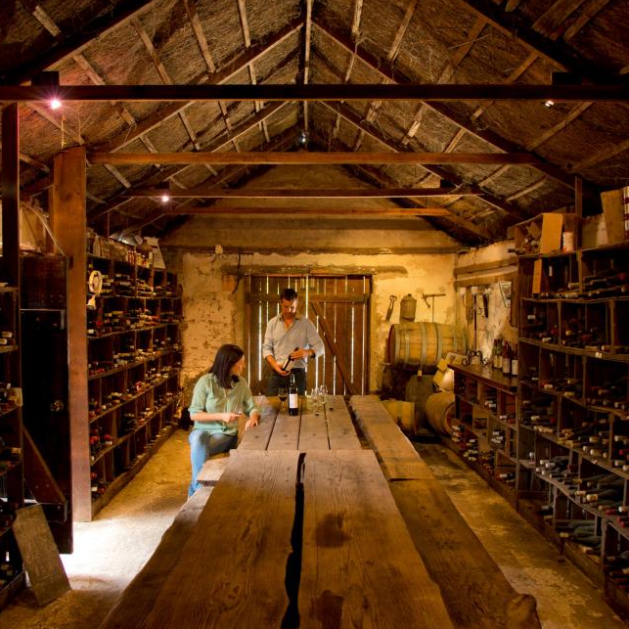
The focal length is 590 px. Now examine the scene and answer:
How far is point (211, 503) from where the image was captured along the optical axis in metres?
2.41

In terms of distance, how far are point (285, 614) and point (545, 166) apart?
17.9 ft

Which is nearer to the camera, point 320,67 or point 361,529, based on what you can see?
point 361,529

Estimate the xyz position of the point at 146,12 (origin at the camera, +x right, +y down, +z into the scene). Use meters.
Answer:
(-1.26, -2.26, 4.49)

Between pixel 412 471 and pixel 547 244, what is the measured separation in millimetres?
3443

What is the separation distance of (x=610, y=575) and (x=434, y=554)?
8.42ft

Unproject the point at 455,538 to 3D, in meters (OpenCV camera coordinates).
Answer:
(0.55, 0.88, 2.31)

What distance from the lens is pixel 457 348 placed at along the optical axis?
9.42 meters

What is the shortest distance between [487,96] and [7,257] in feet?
11.6

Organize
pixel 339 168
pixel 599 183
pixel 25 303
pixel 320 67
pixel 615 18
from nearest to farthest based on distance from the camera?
1. pixel 615 18
2. pixel 25 303
3. pixel 599 183
4. pixel 320 67
5. pixel 339 168

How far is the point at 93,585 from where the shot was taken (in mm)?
4157

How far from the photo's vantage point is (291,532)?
6.89 ft

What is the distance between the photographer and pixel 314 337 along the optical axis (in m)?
6.96

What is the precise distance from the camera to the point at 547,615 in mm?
3802

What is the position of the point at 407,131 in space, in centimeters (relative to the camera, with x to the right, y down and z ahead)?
(113, -221, 722)

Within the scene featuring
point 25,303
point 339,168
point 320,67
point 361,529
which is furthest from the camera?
point 339,168

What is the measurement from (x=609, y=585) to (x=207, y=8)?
534 cm

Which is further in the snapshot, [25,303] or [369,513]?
[25,303]

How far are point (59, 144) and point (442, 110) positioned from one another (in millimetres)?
3786

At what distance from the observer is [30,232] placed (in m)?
6.27

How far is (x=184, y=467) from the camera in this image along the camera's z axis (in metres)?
7.33

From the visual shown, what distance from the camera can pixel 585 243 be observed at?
620 centimetres

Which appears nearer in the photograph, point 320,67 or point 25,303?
point 25,303
